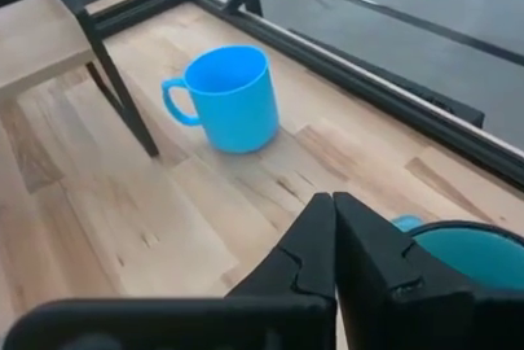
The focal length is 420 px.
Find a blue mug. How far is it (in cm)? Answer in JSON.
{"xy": [227, 77], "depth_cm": 46.1}
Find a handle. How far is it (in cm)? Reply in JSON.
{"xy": [186, 119], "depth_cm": 47.3}
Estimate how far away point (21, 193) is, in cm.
46.4
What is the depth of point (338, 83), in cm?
52.0
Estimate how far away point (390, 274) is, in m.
0.07
